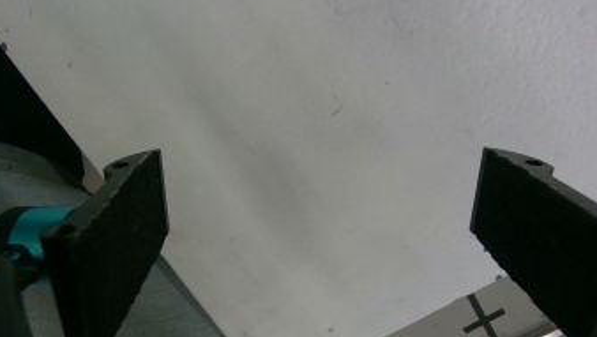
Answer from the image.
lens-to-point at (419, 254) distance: 16.9 cm
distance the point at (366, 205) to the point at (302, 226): 2.8 cm
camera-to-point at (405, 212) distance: 16.4 cm
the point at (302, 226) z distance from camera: 16.4 cm
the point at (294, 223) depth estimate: 16.4 cm
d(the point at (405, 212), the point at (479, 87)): 5.8 cm
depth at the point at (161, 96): 14.8 cm
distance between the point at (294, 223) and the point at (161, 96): 7.5 cm
